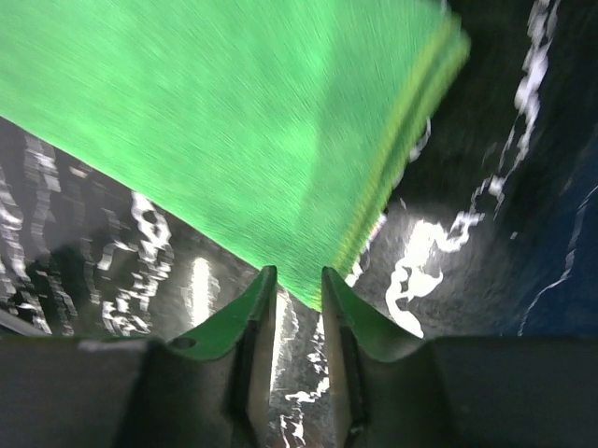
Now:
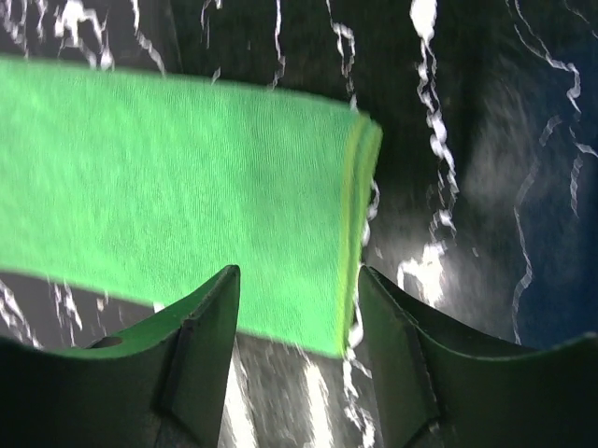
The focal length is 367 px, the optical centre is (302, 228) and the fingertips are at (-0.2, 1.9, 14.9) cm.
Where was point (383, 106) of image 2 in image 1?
[479, 15]
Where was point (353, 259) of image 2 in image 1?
[377, 201]
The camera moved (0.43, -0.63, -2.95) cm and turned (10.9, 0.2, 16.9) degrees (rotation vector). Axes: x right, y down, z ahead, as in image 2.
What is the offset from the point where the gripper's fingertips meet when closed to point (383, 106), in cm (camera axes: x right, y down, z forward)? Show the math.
Same point in image 1: (479, 15)
Lens distortion: small
Corrected for the turn = (479, 15) rotated by (-10.9, -0.2, -16.9) degrees = (408, 63)
Shift in y = 63 − 106 = -43 px
Pixels from centre = 63 − 228 = -165 px
Depth = (focal length × move down − pixels from centre × move ahead) / shift = (367 × (-0.63) − (-165) × (-2.95)) / (-43) = (-231.21 − 486.75) / (-43) = -717.96 / (-43) = 16.7 cm
Right of the camera = (x − centre x) × depth / focal length = (383 − 302) × 16.7 / 367 = 3.7 cm
Down from the camera = (y − centre y) × depth / focal length = (106 − 228) × 16.7 / 367 = -5.6 cm
Offset = (right, down, depth) − fingertips = (3.7, -5.6, 16.7) − (-0.2, 1.9, 14.9) = (3.9, -7.5, 1.8) cm
Between the fingers? no
